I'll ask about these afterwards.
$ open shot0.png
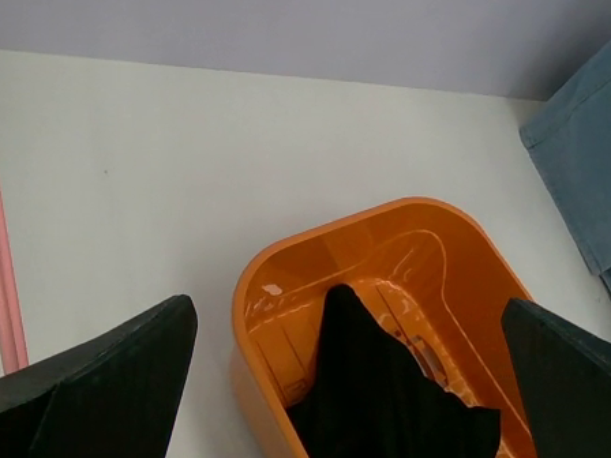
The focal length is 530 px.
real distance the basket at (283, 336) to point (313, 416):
4 inches.
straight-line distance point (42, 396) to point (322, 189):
25 inches.
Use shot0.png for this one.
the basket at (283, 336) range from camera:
22 inches.
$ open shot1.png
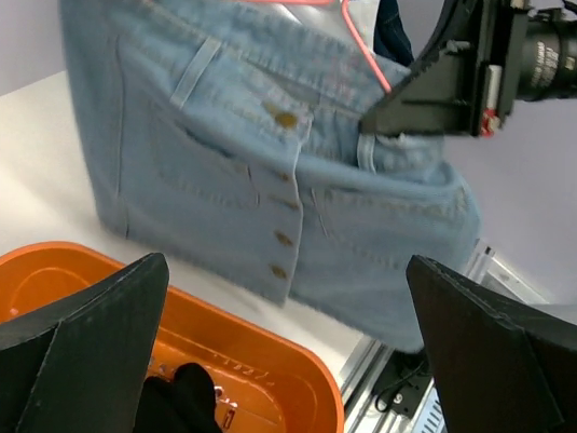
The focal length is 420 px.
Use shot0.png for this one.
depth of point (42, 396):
3 inches.
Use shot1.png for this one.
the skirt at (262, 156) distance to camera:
13 inches.
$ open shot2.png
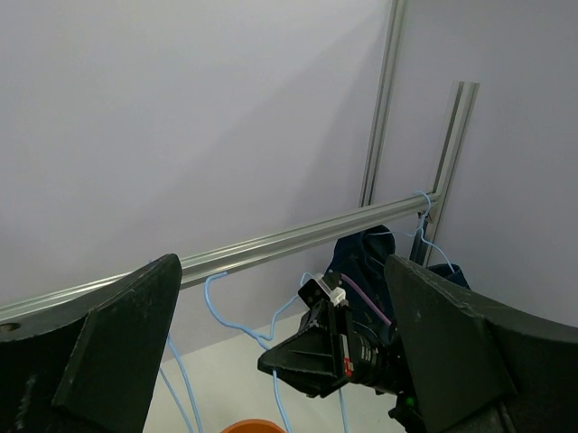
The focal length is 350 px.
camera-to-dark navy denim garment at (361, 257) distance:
34 inches.
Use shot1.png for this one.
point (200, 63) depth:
13 inches.
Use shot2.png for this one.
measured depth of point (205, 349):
38 inches.
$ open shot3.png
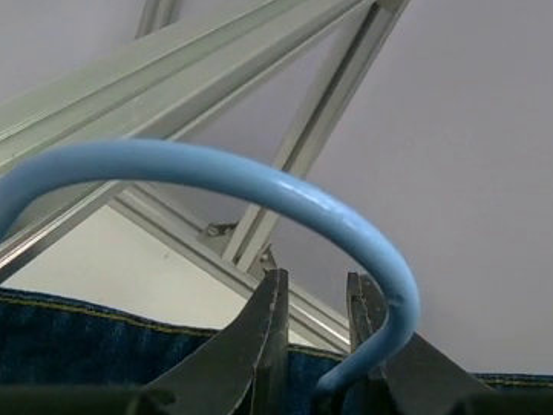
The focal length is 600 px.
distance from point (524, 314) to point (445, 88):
12 inches.
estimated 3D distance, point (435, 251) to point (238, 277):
10 inches.
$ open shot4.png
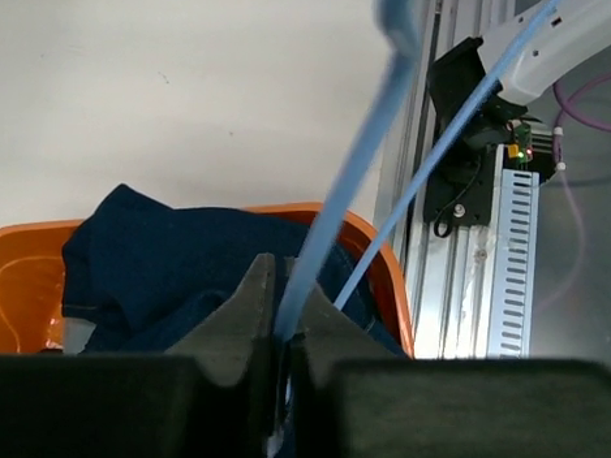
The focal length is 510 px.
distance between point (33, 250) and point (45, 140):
10 inches.
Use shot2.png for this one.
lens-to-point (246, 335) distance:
40 inches.
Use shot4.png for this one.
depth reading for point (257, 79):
25 inches.
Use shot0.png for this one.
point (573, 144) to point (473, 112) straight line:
7 inches.
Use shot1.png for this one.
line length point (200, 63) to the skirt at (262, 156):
3 inches.
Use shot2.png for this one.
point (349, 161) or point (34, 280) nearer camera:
Point (34, 280).
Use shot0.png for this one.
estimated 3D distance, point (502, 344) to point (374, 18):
19 inches.
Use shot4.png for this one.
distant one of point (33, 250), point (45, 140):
Point (45, 140).
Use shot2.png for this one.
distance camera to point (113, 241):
28 inches.
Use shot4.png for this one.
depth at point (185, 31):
26 inches.
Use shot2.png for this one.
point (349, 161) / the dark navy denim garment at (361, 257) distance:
11 inches.
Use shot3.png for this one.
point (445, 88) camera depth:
25 inches.
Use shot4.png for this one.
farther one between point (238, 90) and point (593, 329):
Point (238, 90).
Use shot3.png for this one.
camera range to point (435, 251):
29 inches.
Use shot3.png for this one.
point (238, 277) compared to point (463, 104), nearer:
Point (463, 104).
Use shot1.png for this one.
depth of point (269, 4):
21 inches.
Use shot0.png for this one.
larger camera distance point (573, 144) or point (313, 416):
Point (573, 144).
